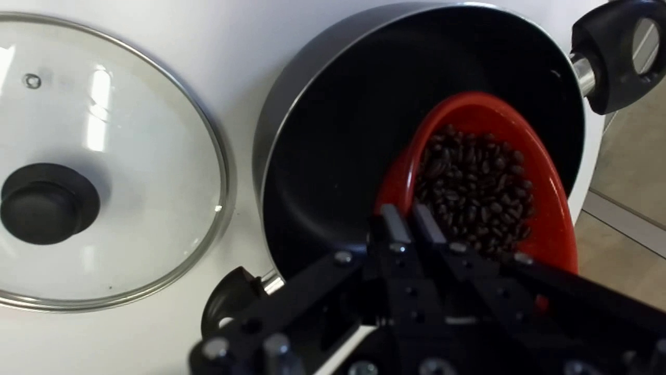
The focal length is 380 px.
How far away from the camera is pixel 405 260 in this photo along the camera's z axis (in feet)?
0.397

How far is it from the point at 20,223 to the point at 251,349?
0.249 m

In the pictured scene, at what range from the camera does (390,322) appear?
90mm

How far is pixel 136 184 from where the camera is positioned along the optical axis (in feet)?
1.033

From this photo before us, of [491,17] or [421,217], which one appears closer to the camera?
[421,217]

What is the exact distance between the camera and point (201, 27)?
0.278 meters

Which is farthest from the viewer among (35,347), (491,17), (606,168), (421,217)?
(606,168)

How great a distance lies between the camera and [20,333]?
0.352 m

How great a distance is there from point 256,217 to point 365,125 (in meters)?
0.134

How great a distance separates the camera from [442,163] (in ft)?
0.703

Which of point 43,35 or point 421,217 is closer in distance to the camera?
point 421,217

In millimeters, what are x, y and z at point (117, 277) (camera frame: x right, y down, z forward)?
(-196, 83, 349)

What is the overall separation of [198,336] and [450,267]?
1.207 feet

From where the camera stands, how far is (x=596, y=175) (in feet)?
4.931

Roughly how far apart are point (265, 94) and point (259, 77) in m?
0.013

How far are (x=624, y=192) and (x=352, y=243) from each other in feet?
5.541

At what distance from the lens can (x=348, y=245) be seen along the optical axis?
0.385m

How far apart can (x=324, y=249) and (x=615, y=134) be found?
1528 mm

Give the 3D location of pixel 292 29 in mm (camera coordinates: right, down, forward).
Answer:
(-31, -122, 296)

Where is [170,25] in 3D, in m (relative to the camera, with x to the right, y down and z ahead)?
(-0.116, -0.116, 0.272)

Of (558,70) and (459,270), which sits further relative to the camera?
(558,70)

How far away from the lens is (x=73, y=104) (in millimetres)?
277

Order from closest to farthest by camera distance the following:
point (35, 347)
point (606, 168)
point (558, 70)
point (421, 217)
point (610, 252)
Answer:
point (421, 217) → point (558, 70) → point (35, 347) → point (606, 168) → point (610, 252)
